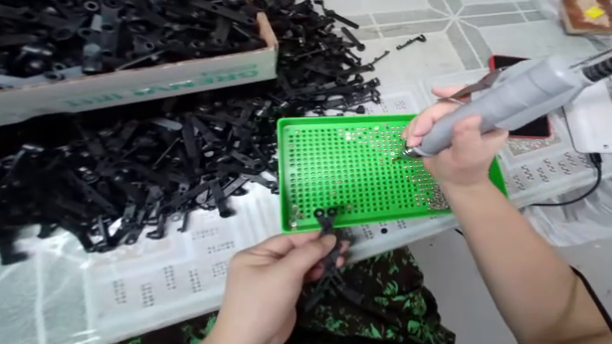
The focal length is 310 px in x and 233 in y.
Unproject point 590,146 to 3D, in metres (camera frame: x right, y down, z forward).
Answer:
(0.375, -0.036, 0.343)

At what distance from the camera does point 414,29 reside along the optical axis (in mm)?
384

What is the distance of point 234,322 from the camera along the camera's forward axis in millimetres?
272

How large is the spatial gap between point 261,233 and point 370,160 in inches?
5.82

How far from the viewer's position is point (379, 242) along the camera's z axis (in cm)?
35.3

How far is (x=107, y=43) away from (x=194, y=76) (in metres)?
0.052

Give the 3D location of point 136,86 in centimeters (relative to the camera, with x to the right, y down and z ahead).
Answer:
(-10.6, -7.4, 21.7)

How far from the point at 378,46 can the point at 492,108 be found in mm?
261

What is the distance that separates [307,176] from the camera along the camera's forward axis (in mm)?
355

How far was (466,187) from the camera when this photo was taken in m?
0.258

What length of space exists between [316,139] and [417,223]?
0.169 metres

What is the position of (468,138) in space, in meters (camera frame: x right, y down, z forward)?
(0.113, -0.028, 0.200)

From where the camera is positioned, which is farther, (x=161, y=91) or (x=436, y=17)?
(x=436, y=17)

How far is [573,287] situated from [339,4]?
49.5cm

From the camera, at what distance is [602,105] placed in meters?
0.339

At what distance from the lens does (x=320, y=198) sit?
0.353m

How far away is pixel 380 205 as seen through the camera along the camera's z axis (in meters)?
0.351

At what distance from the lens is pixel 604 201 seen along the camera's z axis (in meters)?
0.683

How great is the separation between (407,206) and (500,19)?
0.418m
